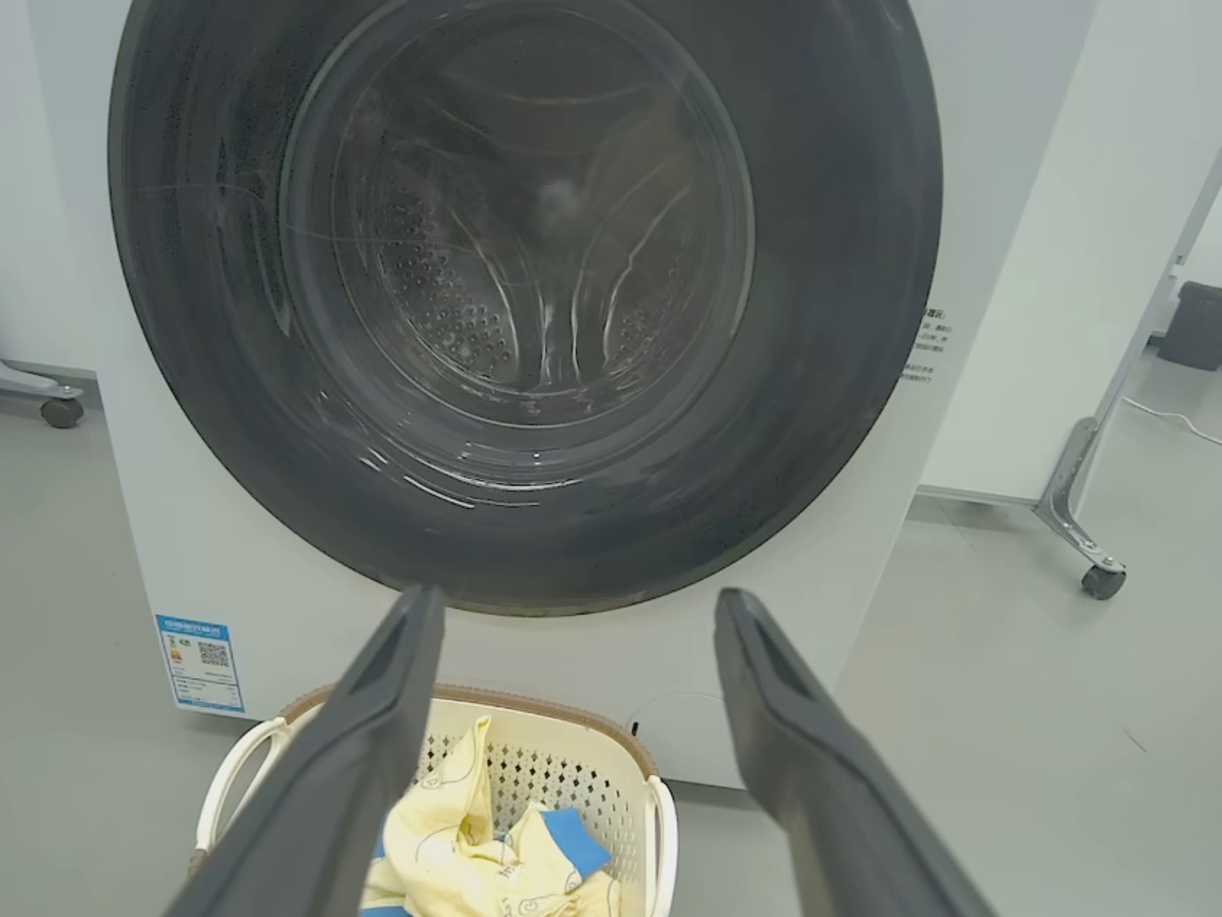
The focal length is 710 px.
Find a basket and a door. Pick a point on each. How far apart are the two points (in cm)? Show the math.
Basket: at (648, 854), depth ≈ 47.4 cm
Door: at (518, 289), depth ≈ 49.6 cm
Difference in the image plane ≈ 39.3 cm
Depth difference = 49.6 - 47.4 = 2.2 cm
Total distance = √(difference in the image plane² + depth difference²) = √(39.3² + 2.2²) = 39.4 cm
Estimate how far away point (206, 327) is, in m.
0.454
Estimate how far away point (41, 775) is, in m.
0.621
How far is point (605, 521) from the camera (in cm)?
48.9
